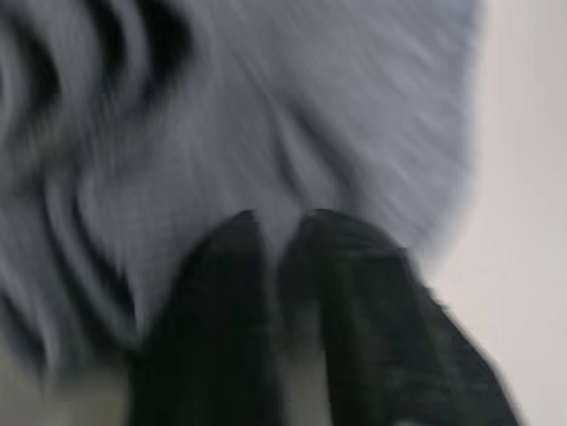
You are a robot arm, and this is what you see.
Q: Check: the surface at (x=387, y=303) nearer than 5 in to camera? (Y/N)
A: Y
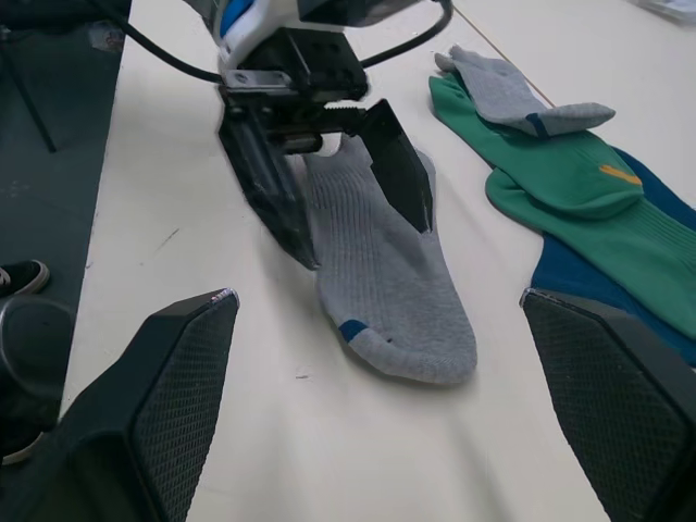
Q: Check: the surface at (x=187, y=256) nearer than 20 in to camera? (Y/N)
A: Y
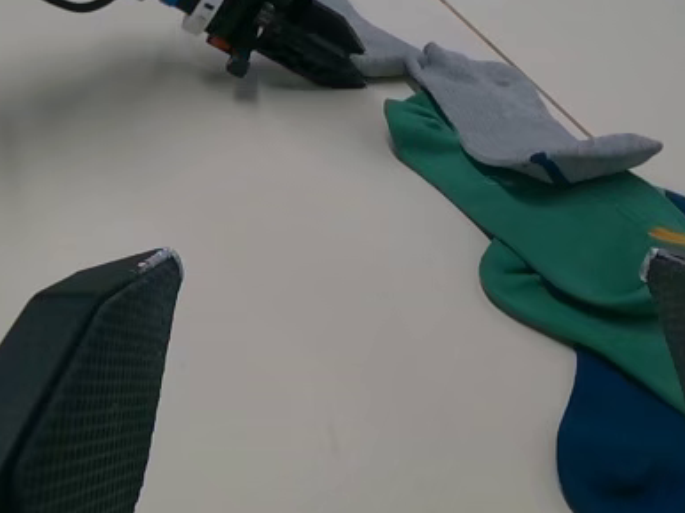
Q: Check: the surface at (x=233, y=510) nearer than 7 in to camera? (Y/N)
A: N
